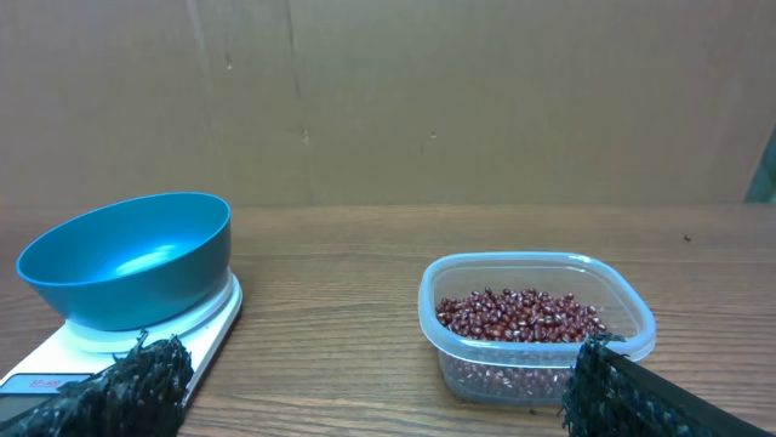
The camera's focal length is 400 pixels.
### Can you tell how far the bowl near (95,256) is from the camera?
38.8 cm.

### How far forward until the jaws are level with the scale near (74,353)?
17.6 cm.

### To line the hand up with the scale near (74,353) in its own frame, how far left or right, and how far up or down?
26.1 cm left, 16.9 cm down.

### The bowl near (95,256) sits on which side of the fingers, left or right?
Left.

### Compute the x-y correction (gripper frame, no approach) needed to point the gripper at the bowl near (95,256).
29.0 cm left, 12.7 cm down.

